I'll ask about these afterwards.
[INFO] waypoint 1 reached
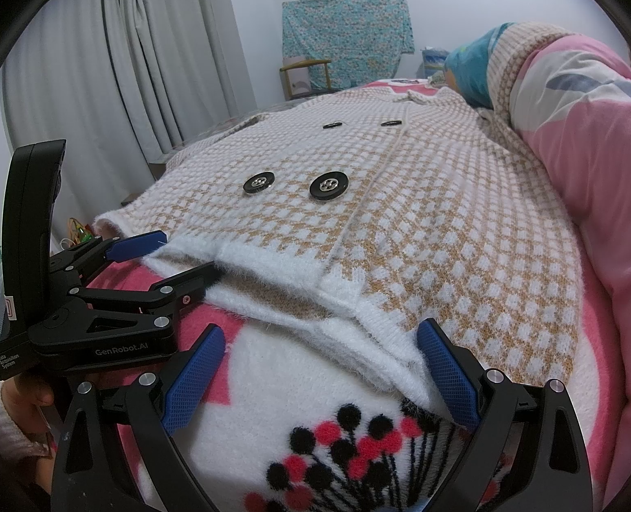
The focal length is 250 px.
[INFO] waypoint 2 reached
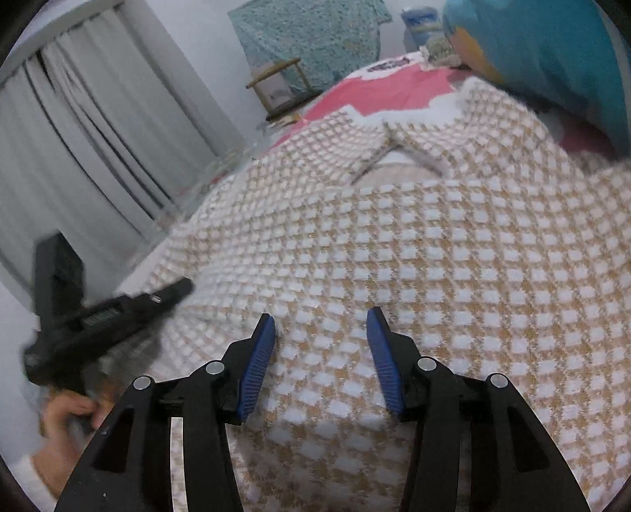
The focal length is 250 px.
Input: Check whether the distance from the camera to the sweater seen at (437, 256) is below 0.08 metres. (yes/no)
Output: No
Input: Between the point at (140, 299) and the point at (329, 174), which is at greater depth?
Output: The point at (329, 174)
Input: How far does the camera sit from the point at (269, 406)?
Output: Approx. 0.097 metres
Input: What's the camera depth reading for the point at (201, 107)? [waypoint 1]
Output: Approx. 1.631 metres
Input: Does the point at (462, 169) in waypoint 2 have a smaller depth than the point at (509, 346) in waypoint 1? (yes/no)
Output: No
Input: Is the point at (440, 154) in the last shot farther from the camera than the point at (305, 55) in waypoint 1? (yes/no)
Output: No
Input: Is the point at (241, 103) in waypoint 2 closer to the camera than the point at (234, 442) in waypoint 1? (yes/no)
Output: No
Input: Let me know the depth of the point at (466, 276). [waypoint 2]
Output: Approx. 0.099 metres
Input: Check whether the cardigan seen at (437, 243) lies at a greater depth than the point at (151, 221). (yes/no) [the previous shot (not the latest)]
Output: No
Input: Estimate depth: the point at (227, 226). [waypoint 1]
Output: Approx. 0.166 metres
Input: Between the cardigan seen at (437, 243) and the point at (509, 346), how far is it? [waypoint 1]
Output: Approx. 0.071 metres
